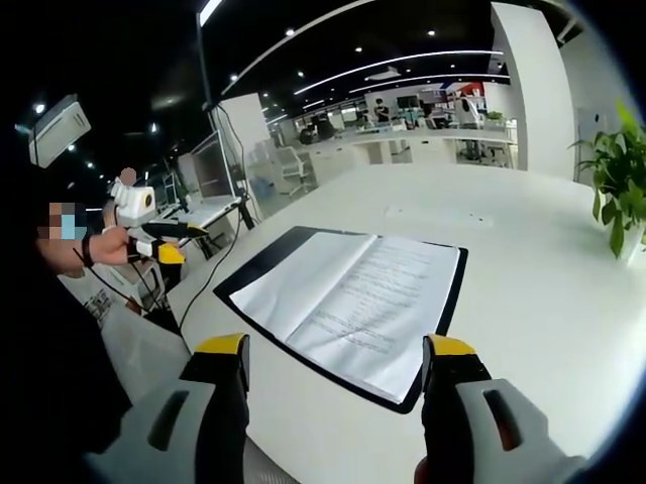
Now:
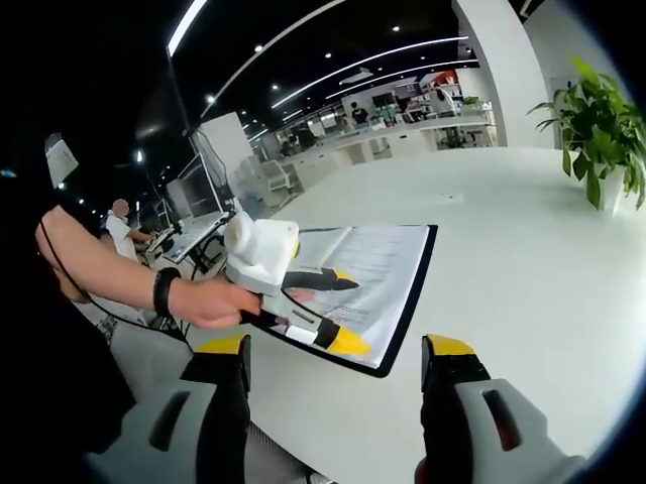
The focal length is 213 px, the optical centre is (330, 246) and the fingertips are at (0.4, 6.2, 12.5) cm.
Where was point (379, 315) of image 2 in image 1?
[406, 345]
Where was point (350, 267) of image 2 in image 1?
[375, 284]
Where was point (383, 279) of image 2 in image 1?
[411, 304]
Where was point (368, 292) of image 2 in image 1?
[395, 317]
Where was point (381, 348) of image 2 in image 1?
[405, 383]
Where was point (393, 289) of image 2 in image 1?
[422, 317]
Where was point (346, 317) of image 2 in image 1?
[370, 343]
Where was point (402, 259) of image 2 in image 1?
[432, 283]
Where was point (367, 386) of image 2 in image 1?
[382, 415]
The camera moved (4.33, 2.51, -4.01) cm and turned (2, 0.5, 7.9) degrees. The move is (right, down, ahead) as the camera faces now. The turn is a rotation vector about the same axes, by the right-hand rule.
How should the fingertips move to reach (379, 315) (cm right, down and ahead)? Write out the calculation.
In image 1: (406, 345)
Lens distortion: too large to triangulate
Depth by eye ≈ 26.6 cm
Right of the camera ≈ 6.3 cm
Down from the camera ≈ 9.1 cm
Offset = (right, down, depth) − fingertips = (6.3, 9.1, 26.6) − (0.4, 6.2, 12.5) = (5.9, 2.9, 14.1) cm
Would the fingertips close on that exact spot? no
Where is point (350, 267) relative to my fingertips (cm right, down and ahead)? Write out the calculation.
In image 1: (375, 284)
Lens distortion: small
Without the rotation = (375, 284) rotated by (-2, -0.5, -7.9) degrees = (379, 285)
Disparity in x = 379 − 350 = 29 px
Pixels from centre = 379 − 330 = 49 px
Depth = (focal length × move right − pixels from centre × move ahead) ÷ disparity = (213 × 4.33 − 49 × (-4.01)) ÷ 29 = (922.29 − (-196.49)) ÷ 29 = 1118.78 ÷ 29 = 38.6 cm
Right of the camera = (x − centre x) × depth ÷ focal length = (350 − 330) × 38.6 ÷ 213 = 3.6 cm
Down from the camera = (y − centre y) × depth ÷ focal length = (267 − 246) × 38.6 ÷ 213 = 3.8 cm
Offset = (right, down, depth) − fingertips = (3.6, 3.8, 38.6) − (0.4, 6.2, 12.5) = (3.2, -2.4, 26.1) cm
Would the fingertips close on that exact spot? no
